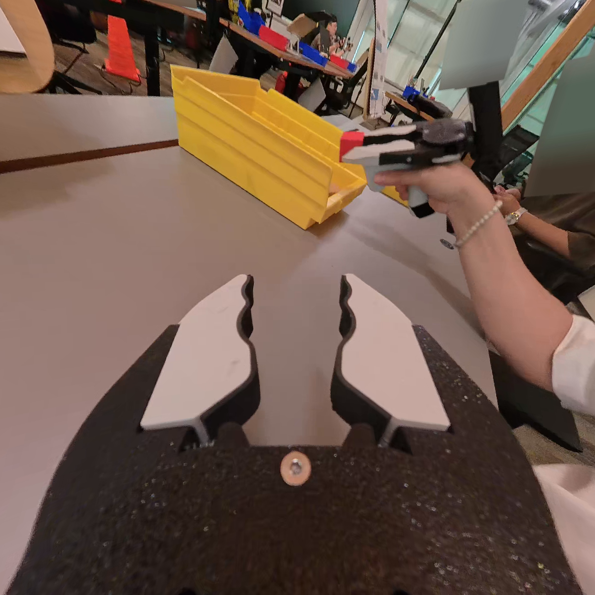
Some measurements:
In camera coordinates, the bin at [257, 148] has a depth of 13.7 in.
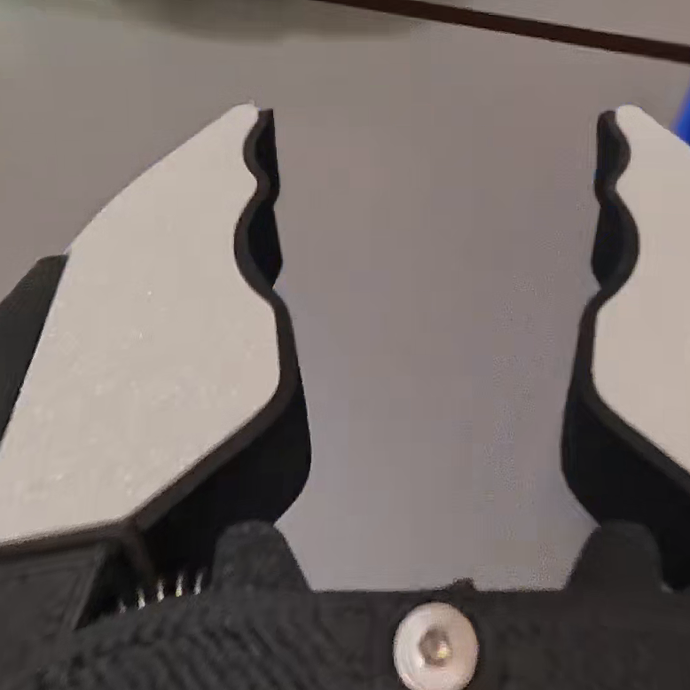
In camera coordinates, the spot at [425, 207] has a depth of 13.6 in.
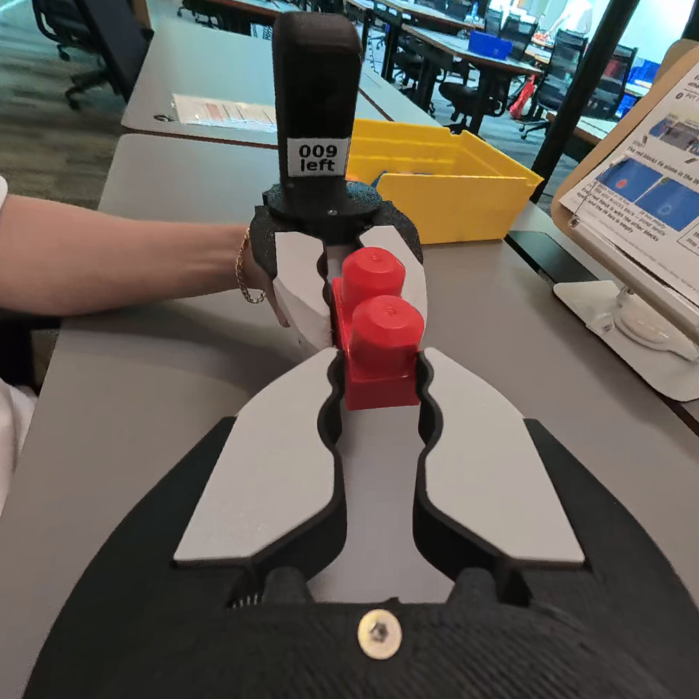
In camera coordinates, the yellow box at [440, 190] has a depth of 19.4 in.
